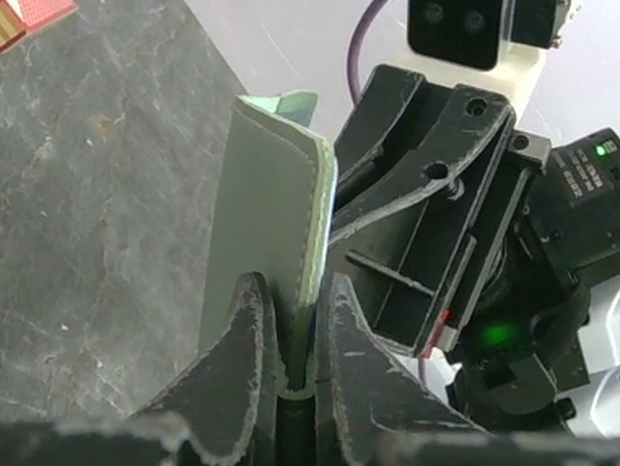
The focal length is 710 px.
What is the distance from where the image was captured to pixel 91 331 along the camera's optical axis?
325mm

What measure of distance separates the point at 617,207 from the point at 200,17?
0.451 metres

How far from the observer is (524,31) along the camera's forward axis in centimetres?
28.0

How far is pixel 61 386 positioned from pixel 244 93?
406 millimetres

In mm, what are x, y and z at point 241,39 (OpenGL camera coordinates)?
(-65, 183, -661)

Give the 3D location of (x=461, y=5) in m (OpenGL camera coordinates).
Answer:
(0.061, 0.091, -0.279)

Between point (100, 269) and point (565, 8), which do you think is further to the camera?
point (100, 269)

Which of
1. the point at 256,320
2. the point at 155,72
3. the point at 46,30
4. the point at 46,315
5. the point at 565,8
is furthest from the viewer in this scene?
the point at 155,72

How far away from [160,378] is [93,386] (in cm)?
4.9

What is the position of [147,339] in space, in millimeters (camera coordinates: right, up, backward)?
(-82, -54, -359)

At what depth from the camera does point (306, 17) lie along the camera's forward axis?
648mm

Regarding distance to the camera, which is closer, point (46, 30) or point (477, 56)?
point (477, 56)

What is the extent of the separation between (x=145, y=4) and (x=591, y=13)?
396 millimetres

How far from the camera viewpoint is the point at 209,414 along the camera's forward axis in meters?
0.080

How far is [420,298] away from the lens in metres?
0.252

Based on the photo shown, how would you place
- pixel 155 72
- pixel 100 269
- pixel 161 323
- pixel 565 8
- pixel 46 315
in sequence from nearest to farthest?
pixel 565 8
pixel 46 315
pixel 100 269
pixel 161 323
pixel 155 72

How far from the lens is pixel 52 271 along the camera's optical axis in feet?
1.047

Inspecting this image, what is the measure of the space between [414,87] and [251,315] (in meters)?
0.175

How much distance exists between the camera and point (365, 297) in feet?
0.785

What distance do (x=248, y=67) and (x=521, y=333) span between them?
0.412 metres

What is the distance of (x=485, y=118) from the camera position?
0.836 feet

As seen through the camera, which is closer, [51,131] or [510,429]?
[51,131]

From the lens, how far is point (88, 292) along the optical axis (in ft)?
1.097
